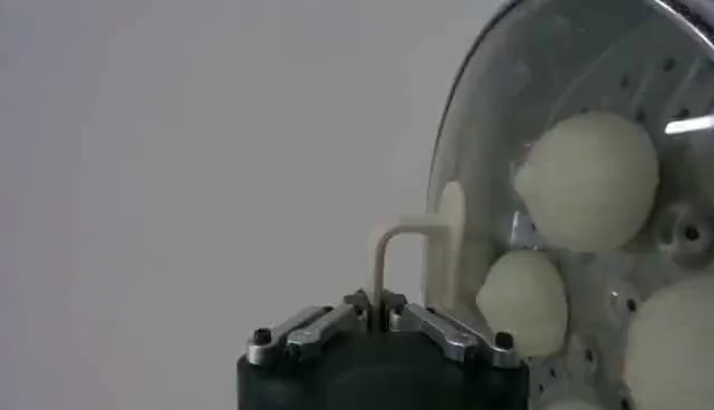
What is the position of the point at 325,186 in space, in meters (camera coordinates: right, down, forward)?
(-0.042, -0.027, 0.523)

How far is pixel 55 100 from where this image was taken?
48.9 cm

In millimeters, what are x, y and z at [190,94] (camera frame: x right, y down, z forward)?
(-223, -151, 496)

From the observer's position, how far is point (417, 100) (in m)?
0.51

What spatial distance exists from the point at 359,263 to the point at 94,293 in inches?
15.18

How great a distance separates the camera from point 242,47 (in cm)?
49.2

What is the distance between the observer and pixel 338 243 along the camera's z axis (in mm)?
532

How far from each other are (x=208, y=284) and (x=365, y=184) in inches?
10.60

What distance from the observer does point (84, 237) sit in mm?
516

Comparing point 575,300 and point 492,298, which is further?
point 492,298

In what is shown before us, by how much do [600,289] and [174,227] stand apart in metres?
0.50

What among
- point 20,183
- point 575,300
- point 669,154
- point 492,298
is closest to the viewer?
point 669,154

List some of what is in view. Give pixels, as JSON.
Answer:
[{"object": "glass", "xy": [536, 66]}]

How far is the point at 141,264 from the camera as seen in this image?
0.52 metres

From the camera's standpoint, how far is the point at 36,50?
1.575 feet

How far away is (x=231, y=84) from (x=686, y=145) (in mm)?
477

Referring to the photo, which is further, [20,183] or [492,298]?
[20,183]

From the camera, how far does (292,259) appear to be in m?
0.53
